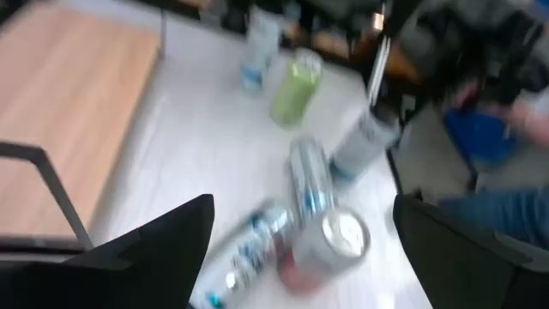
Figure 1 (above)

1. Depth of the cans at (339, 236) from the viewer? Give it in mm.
269 mm.
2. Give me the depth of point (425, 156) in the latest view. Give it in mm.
2258 mm.
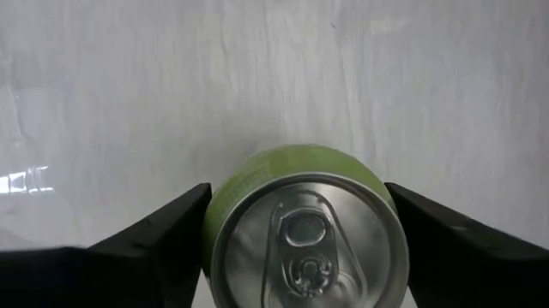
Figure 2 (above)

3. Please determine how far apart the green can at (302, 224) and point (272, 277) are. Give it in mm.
18 mm.
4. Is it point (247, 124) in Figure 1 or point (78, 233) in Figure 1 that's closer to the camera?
Point (78, 233) in Figure 1.
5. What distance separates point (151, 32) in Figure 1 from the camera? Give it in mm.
493 mm.
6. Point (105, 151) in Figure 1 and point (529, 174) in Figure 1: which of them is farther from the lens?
Point (529, 174) in Figure 1.
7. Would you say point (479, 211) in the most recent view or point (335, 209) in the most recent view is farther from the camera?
Point (479, 211) in the most recent view.
